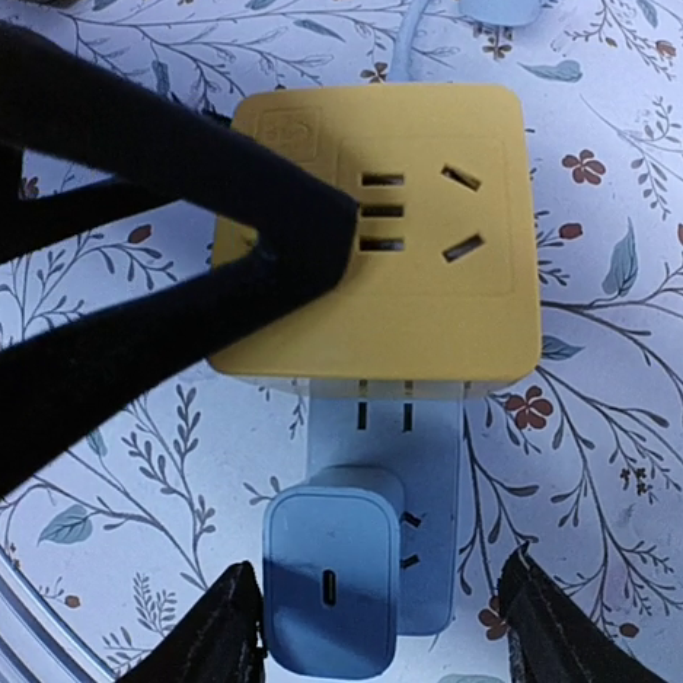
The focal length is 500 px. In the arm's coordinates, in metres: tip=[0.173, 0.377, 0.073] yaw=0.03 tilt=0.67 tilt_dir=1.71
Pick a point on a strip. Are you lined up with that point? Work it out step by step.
Strip: pixel (430, 508)
Where the gripper would land if it went straight down: (380, 584)
Gap right in the picture ≈ 0.011 m
Gap up in the picture ≈ 0.012 m
Picture right, in the arm's axes = (cos(yaw), sin(yaw)) = (cos(0.03), sin(0.03)) = (1.000, 0.030)
Picture up, in the arm's axes = (-sin(yaw), cos(yaw)) = (-0.030, 1.000)
Move = gap right * picture right + gap up * picture up = 0.011 * (1.000, 0.030) + 0.012 * (-0.030, 1.000) = (0.011, 0.012) m
Goal = tip + move = (0.173, 0.377) + (0.011, 0.012) = (0.184, 0.389) m
Length of the move = sqrt(0.011^2 + 0.012^2) = 0.016 m
Lined up (within 0.02 m)? 0.016 < 0.02, so yes
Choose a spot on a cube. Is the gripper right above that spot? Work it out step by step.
Cube: pixel (379, 232)
Where the gripper would land if it went straight down: (380, 584)
Gap right in the picture ≈ 0.003 m
Gap up in the picture ≈ 0.066 m
Picture right, in the arm's axes = (cos(yaw), sin(yaw)) = (cos(0.03), sin(0.03)) = (1.000, 0.030)
Picture up, in the arm's axes = (-sin(yaw), cos(yaw)) = (-0.030, 1.000)
Move = gap right * picture right + gap up * picture up = 0.003 * (1.000, 0.030) + 0.066 * (-0.030, 1.000) = (0.001, 0.066) m
Goal = tip + move = (0.173, 0.377) + (0.001, 0.066) = (0.174, 0.443) m
Length of the move = sqrt(0.001^2 + 0.066^2) = 0.066 m
Lined up (within 0.02 m)? 0.066 >= 0.02, so no
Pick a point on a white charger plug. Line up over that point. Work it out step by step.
White charger plug: pixel (335, 589)
Where the gripper would land if it went straight down: (380, 584)
Gap right in the picture ≈ -0.009 m
Gap up in the picture ≈ 0.000 m
Picture right, in the arm's axes = (cos(yaw), sin(yaw)) = (cos(0.03), sin(0.03)) = (1.000, 0.030)
Picture up, in the arm's axes = (-sin(yaw), cos(yaw)) = (-0.030, 1.000)
Move = gap right * picture right + gap up * picture up = -0.009 * (1.000, 0.030) + 0.000 * (-0.030, 1.000) = (-0.009, 0.000) m
Goal = tip + move = (0.173, 0.377) + (-0.009, 0.000) = (0.164, 0.377) m
Length of the move = sqrt((-0.009)^2 + 0.000^2) = 0.009 m
Lined up before moving (within 0.02 m)? 0.009 < 0.02, so yes
